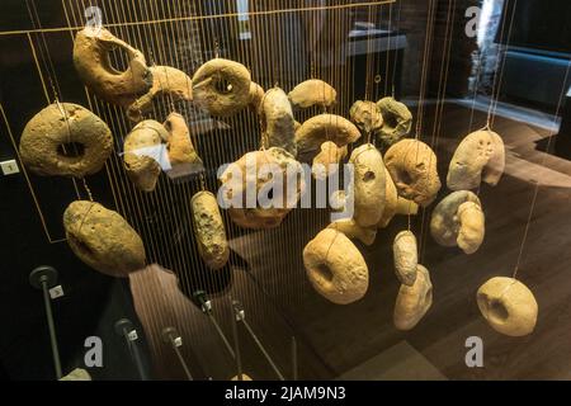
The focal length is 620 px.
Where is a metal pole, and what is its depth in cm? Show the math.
Location: (46, 284)
Endpoints: (42, 267), (59, 378)
Size in the image = √((59 − 42)² + (378 − 267)²) = 112 px
Actual size ≈ 14.0 cm
Distance = focal length × actual size ÷ size in the image = 620 × 14.0 ÷ 112 = 77.5 cm
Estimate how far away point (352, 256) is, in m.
0.70
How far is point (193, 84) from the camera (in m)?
0.68
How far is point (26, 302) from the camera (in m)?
0.78
